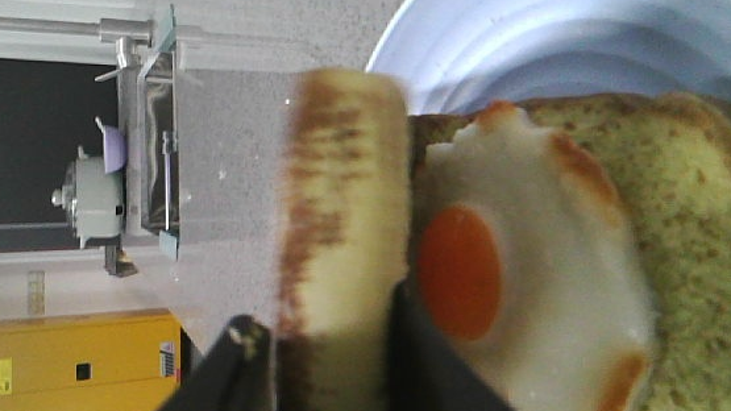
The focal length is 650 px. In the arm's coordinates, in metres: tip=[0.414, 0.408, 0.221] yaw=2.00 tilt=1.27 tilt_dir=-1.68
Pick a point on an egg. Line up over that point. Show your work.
Egg: pixel (515, 279)
Going straight down, the gripper lands at: (604, 346)
Gap right in the image ≈ -0.024 m
Gap up in the image ≈ 0.014 m
Image right, in the arm's axes = (cos(yaw), sin(yaw)) = (cos(2.00), sin(2.00)) = (-0.416, 0.909)
Image up, in the arm's axes = (-sin(yaw), cos(yaw)) = (-0.909, -0.416)
Move = gap right × image right + gap up × image up = -0.024 × (-0.416, 0.909) + 0.014 × (-0.909, -0.416) = (-0.003, -0.028) m
Target = tip + move = (0.414, 0.408) + (-0.003, -0.028) = (0.411, 0.380) m
Length of the move = √((-0.003)² + (-0.028)²) = 0.028 m
Lined up already (within 0.02 m)? 0.028 ≥ 0.02, so no
